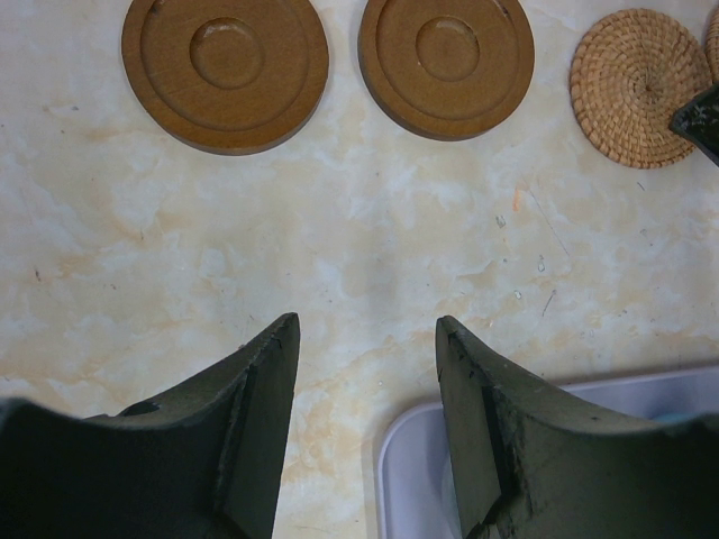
Is the surface at (627,335) less than 13 cm from the camera?
Answer: No
Does the gap between the lens and the surface at (116,247) exceed 10 cm?
Answer: Yes
Find the depth of the surface at (606,61). Use cm.
Answer: 28.5
Is the surface at (509,435) located more distant from the camera compared to the surface at (497,203)?
Answer: No
For this image, determine the depth of the surface at (23,380). Use cm.
Answer: 22.8
